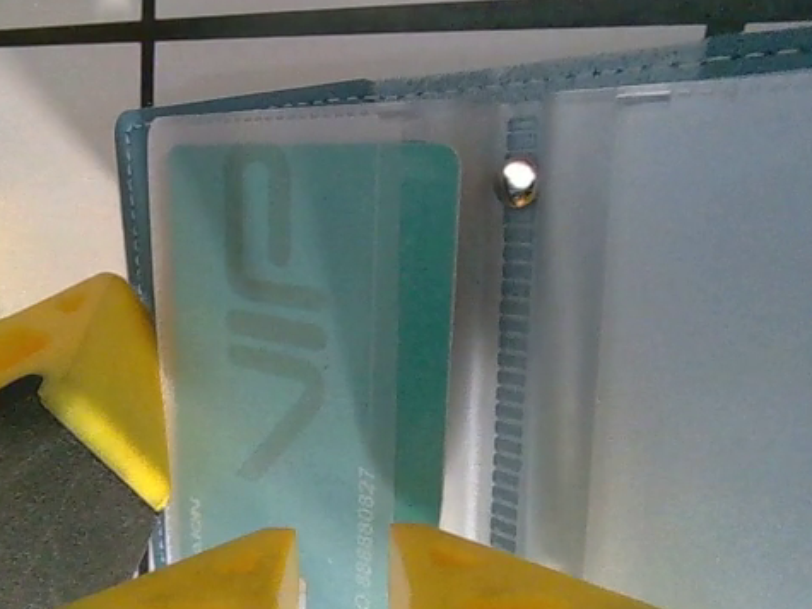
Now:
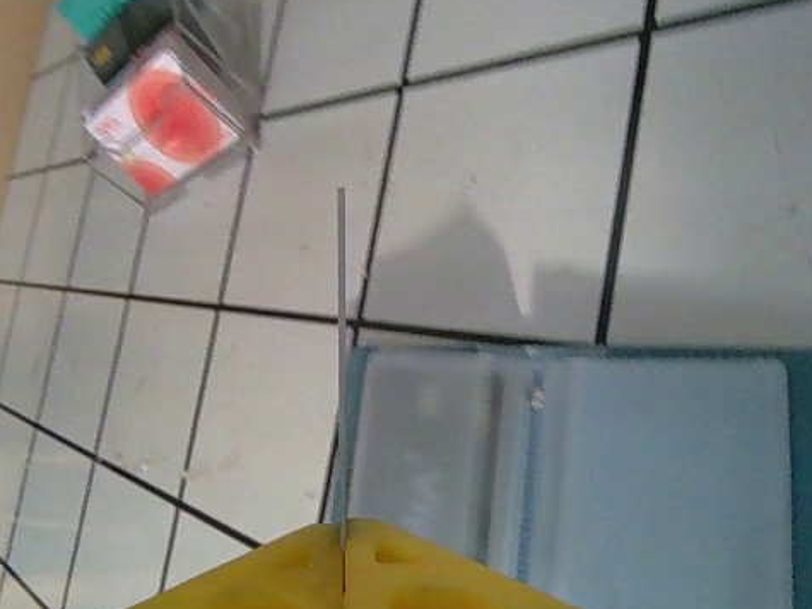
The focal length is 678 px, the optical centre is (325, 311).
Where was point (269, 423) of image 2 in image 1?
[30, 245]
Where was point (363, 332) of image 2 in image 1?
[159, 52]
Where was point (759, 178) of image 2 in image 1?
out of view
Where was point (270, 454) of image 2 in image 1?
[43, 297]
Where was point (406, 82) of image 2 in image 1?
out of view
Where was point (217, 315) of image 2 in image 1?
out of view
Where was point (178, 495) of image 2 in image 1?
out of view
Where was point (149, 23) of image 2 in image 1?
out of view
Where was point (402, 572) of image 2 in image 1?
on the gripper
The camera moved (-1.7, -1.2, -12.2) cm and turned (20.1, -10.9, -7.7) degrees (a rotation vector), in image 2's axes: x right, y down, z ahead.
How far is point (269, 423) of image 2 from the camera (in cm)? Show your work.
Match in image 1: (30, 245)
Lens distortion: small
With the camera's turn undone = (30, 245) rotated by (-20.1, 10.9, 7.7) degrees = (165, 454)
Shift in x = 165 - 269 = -104 px
Pixels from centre = 165 - 325 = -160 px
Depth = (focal length * move right - pixels from centre * move ahead) / shift = (678 * (-1.7) - (-160) * (-12.2)) / (-104) = (-1152.6 - 1952) / (-104) = -3104.6 / (-104) = 29.9 cm
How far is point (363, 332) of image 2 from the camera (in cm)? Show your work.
Match in image 1: (159, 52)
Lens distortion: small
With the camera's turn undone = (159, 52) rotated by (-20.1, 10.9, 7.7) degrees = (316, 295)
Shift in x = 316 - 363 = -47 px
Pixels from centre = 316 - 325 = -9 px
Depth = (focal length * move right - pixels from centre * move ahead) / shift = (678 * (-1.7) - (-9) * (-12.2)) / (-47) = (-1152.6 - 109.8) / (-47) = -1262.4 / (-47) = 26.9 cm
